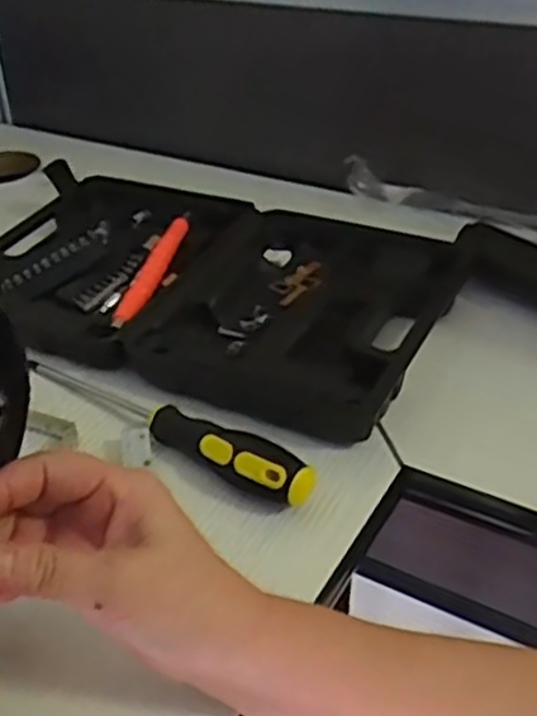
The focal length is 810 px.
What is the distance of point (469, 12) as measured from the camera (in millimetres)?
613

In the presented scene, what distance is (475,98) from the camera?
661 mm

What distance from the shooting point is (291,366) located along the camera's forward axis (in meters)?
0.502

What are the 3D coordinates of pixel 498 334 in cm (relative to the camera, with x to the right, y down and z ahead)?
(14.8, -1.3, 55.2)

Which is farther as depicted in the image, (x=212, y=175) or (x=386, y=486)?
(x=212, y=175)

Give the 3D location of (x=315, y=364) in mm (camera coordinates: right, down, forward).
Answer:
(28, 5, 499)

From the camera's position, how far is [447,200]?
0.683 meters

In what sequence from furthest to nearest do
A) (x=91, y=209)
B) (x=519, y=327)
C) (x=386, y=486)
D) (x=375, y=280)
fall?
(x=91, y=209) → (x=375, y=280) → (x=519, y=327) → (x=386, y=486)

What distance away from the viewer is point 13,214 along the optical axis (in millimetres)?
730

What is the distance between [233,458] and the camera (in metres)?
0.426

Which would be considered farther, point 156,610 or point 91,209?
point 91,209

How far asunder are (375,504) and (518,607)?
0.139 metres

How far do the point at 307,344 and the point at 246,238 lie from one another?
0.157 m

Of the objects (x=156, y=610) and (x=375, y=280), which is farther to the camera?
(x=375, y=280)

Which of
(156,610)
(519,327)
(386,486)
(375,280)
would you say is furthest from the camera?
(375,280)

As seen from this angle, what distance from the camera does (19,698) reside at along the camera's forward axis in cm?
33.5

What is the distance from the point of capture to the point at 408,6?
2.068 ft

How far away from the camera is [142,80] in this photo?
0.792m

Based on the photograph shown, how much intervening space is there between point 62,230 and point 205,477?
0.319 meters

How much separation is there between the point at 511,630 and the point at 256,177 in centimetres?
45.9

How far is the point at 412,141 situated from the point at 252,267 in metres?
0.201

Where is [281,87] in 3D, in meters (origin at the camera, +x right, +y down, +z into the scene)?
(0.009, -0.233, 0.735)

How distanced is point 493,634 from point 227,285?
0.303 m
